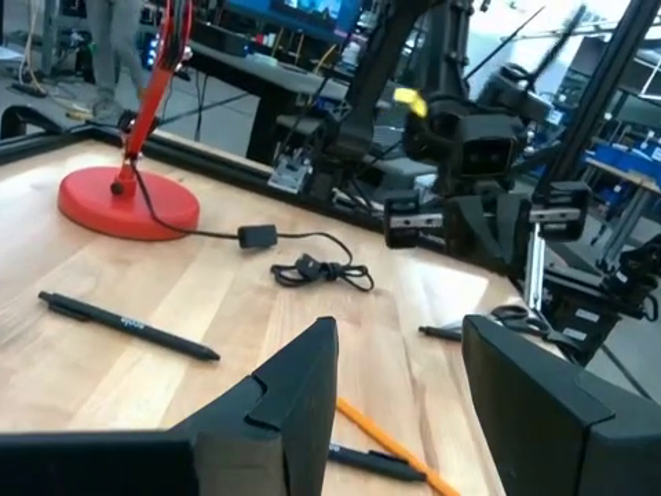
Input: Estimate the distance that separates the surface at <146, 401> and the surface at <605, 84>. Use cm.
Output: about 73.8 cm
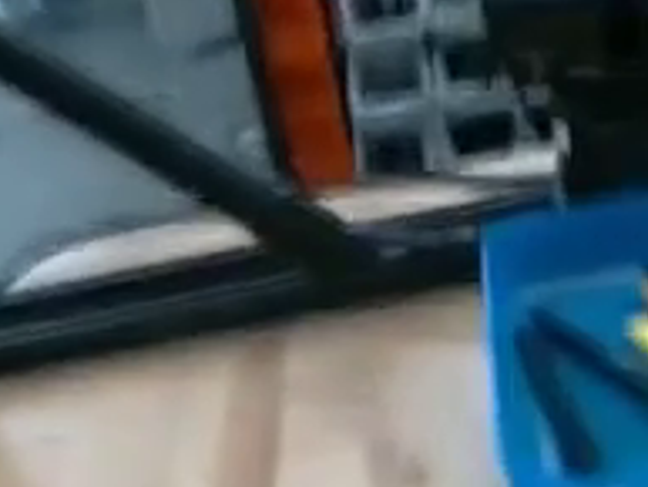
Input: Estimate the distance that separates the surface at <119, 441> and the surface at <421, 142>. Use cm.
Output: about 175.1 cm
